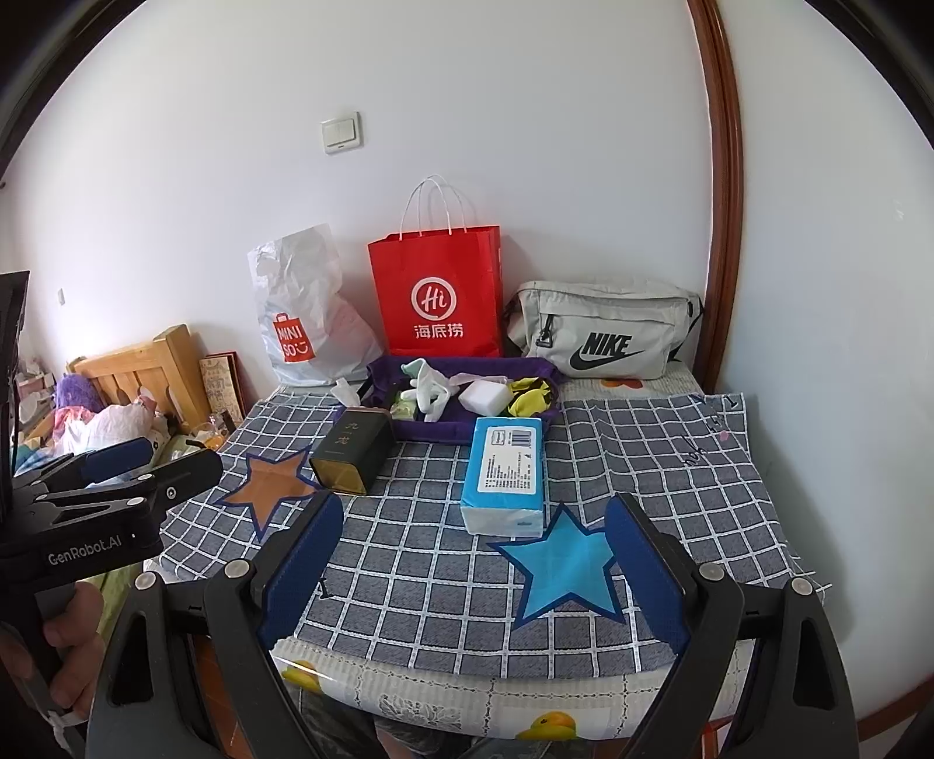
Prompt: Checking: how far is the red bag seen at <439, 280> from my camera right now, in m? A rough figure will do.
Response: The red bag seen at <439, 280> appears at a camera distance of 0.63 meters.

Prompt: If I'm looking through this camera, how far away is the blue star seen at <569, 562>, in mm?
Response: Relative to the camera, the blue star seen at <569, 562> sits at a depth of 355 millimeters.

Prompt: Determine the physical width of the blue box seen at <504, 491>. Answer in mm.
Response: The blue box seen at <504, 491> measures 87 millimeters across.

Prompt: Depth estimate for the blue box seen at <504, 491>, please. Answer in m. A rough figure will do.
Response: In this image, the depth of the blue box seen at <504, 491> is roughly 0.39 meters.

